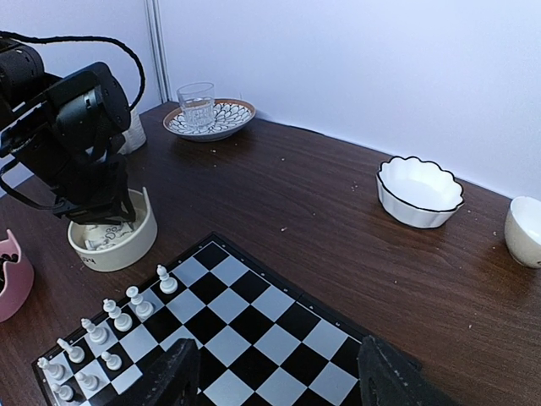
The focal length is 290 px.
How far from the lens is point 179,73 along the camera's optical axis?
2.514 feet

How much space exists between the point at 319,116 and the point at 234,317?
47.9 cm

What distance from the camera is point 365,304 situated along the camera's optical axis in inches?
11.24

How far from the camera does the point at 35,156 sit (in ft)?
0.65

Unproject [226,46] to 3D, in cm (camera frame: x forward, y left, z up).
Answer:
(63.2, 11.8, 38.1)

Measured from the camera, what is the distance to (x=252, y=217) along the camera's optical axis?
399mm

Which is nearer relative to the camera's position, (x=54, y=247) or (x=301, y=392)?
(x=301, y=392)

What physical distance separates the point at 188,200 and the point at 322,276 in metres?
0.24

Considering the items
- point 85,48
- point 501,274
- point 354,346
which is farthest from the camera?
point 85,48

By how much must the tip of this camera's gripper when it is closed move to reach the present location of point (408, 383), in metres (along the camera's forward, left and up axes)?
(-0.032, -0.034, 0.006)

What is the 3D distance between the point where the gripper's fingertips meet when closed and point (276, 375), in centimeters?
15.6

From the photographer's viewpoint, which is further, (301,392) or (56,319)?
(56,319)

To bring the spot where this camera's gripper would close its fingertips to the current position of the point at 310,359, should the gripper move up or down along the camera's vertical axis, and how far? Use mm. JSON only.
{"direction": "down", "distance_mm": 85}

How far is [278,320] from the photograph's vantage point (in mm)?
260

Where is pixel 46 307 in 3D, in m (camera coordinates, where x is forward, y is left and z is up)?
(0.266, 0.288, -0.135)

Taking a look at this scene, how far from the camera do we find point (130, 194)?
0.39 meters

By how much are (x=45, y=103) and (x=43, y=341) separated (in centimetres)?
26.1

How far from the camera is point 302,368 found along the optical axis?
22.0 cm

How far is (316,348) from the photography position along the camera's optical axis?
0.23 metres

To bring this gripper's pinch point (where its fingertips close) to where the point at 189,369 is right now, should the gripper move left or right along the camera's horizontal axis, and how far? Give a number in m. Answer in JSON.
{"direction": "left", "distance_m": 0.032}

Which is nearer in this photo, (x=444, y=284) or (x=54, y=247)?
(x=444, y=284)

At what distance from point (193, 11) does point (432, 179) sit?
2.256ft

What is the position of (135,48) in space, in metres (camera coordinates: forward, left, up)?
(0.697, 0.410, 0.448)

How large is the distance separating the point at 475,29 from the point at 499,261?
1.235 ft

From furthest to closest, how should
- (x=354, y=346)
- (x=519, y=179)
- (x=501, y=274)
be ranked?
1. (x=519, y=179)
2. (x=501, y=274)
3. (x=354, y=346)

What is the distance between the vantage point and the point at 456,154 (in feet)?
1.57

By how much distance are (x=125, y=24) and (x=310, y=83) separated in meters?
0.56
